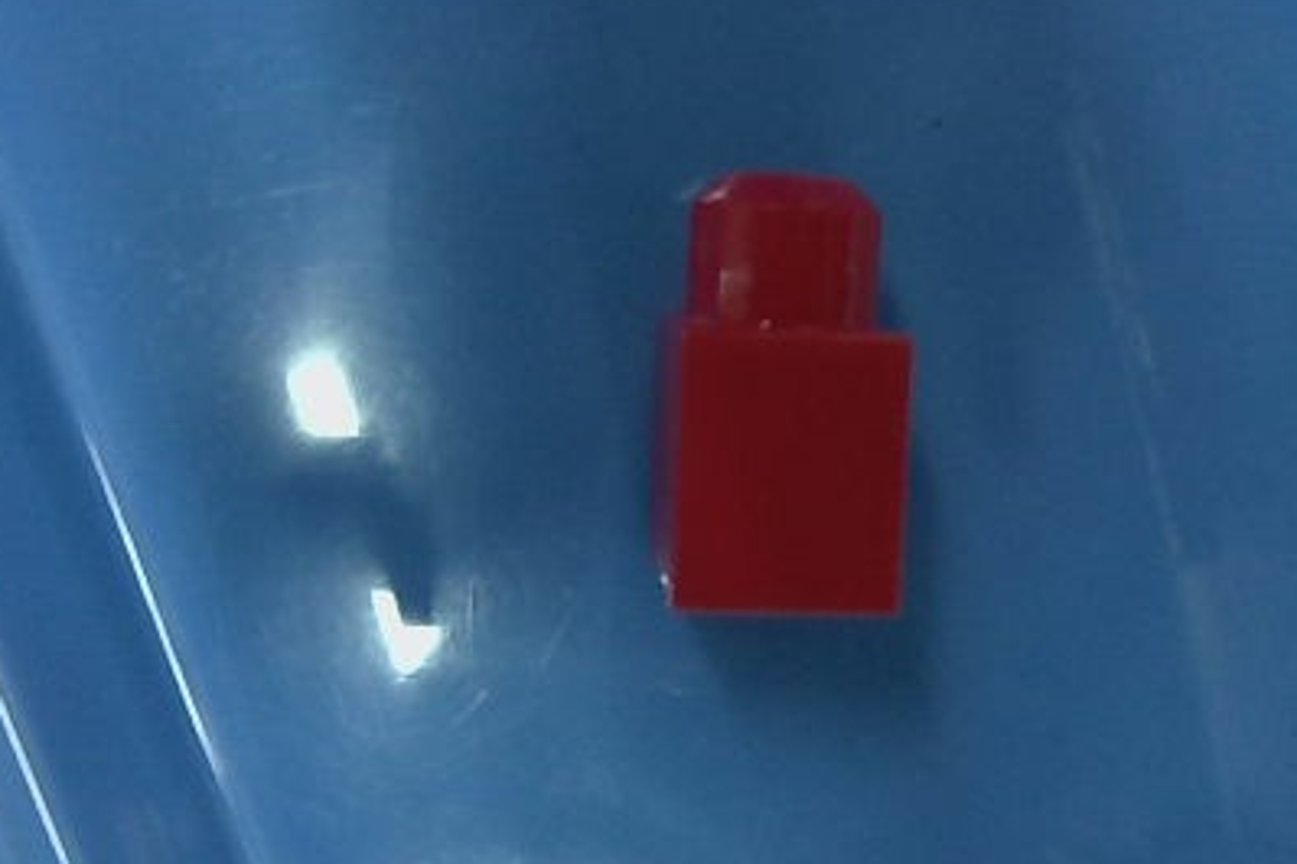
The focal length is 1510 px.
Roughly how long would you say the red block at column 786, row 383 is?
Approximately 0.058 m
